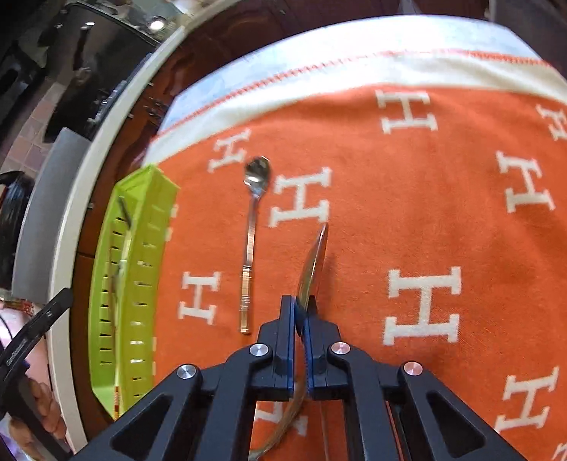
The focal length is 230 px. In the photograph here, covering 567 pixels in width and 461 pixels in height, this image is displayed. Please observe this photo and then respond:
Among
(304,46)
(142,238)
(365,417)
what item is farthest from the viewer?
(304,46)

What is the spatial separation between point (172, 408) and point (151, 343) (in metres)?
0.203

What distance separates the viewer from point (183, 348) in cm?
18.1

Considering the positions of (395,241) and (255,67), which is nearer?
(395,241)

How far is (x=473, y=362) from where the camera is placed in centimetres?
8.4

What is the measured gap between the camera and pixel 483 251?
0.102m

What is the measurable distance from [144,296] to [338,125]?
0.246 m

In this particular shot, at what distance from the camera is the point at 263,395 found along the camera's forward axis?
0.064 meters

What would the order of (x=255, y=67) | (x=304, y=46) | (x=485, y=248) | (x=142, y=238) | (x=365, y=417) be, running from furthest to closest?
(x=255, y=67) > (x=304, y=46) > (x=142, y=238) > (x=485, y=248) > (x=365, y=417)

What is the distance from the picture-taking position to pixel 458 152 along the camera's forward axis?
126 millimetres

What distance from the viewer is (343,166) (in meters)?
0.165

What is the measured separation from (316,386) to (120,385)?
0.218 metres

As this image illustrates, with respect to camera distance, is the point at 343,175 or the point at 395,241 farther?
the point at 343,175

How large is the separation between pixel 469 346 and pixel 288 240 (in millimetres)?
141

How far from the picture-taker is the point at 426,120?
0.144 metres

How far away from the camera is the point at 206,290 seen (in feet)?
0.615

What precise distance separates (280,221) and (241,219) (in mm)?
38

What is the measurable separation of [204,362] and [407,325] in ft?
0.523

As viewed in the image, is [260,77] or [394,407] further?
[260,77]

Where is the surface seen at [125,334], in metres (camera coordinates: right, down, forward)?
(-0.156, 0.097, 0.173)

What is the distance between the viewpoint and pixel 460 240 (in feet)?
0.366

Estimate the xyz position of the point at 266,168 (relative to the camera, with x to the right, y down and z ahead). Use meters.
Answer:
(-0.014, -0.053, 0.195)

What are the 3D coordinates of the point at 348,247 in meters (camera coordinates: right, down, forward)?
(0.041, 0.011, 0.145)
